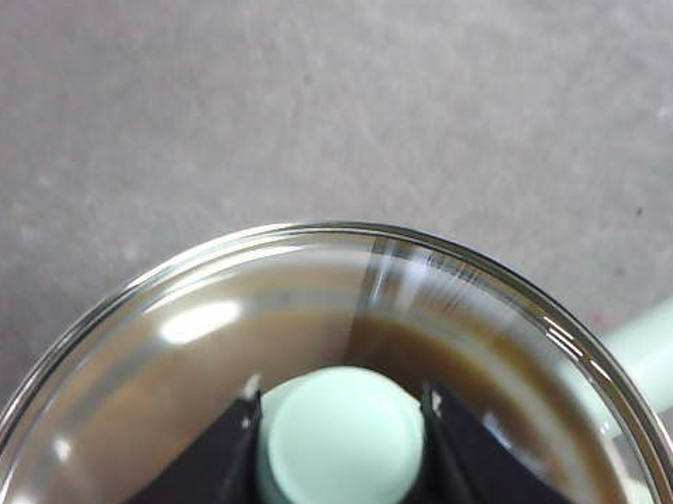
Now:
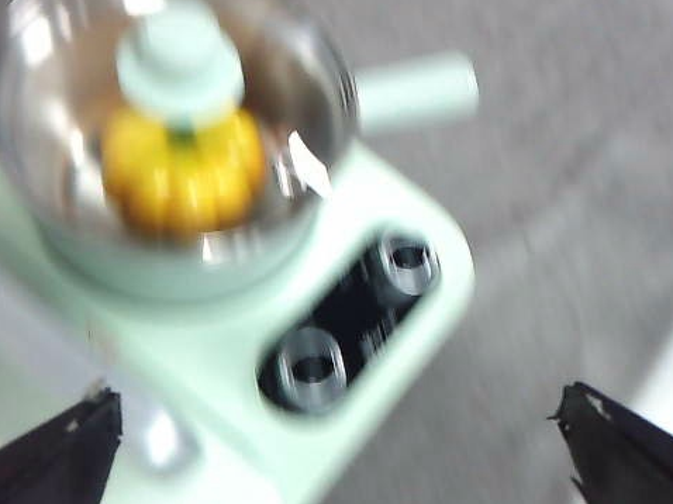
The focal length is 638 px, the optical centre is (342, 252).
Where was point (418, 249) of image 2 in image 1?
out of view
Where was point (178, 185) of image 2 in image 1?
out of view
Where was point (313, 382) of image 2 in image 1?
out of view
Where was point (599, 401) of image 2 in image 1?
on the gripper
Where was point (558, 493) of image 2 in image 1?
out of view
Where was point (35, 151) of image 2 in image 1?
out of view
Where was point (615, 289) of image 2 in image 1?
out of view
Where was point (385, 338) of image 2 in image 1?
out of view
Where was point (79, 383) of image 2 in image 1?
out of view
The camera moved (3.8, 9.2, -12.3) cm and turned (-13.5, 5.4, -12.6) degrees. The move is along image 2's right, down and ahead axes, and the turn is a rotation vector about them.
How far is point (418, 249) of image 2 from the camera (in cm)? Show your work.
Match in image 1: out of view, so can't triangulate
Depth by eye ≈ 35.7 cm
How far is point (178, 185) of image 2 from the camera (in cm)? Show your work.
Match in image 1: out of view, so can't triangulate
Depth by eye ≈ 30.0 cm
